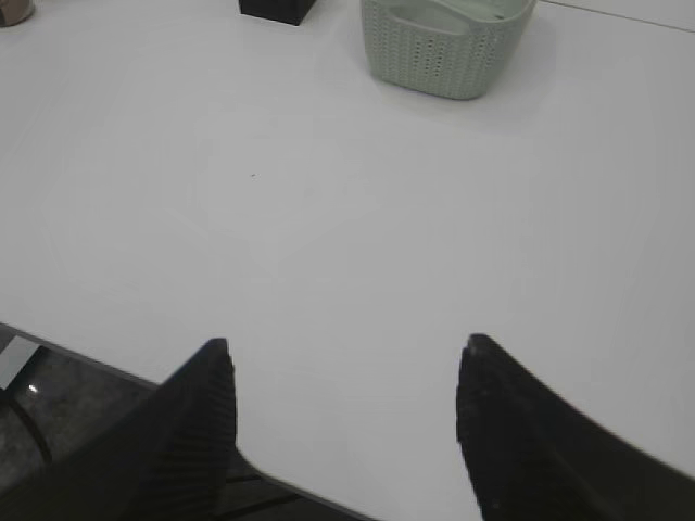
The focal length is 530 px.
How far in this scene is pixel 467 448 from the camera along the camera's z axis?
112mm

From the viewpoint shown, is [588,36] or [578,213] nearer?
[578,213]

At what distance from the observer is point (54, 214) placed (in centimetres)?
42.6

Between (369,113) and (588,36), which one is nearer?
(369,113)

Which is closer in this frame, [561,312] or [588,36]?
[561,312]

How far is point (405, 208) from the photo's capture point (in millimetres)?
434

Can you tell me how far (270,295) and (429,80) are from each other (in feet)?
0.852

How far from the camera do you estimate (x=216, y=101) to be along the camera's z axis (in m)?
0.512

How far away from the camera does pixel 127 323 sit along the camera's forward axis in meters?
0.369

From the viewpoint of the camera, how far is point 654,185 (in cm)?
45.4

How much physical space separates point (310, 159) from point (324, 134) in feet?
0.112

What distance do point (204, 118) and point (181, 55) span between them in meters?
0.104

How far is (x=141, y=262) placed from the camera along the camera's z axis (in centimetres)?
39.9

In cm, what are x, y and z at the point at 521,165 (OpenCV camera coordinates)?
(15.0, -6.5, 46.6)

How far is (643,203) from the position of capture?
0.441m

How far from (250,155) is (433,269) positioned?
19.1cm

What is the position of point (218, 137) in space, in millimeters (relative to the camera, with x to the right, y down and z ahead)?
(-118, -93, 482)

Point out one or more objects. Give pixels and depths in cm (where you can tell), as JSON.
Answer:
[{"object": "pen holder", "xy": [277, 10]}, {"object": "basket", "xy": [445, 46], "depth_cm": 46.3}]
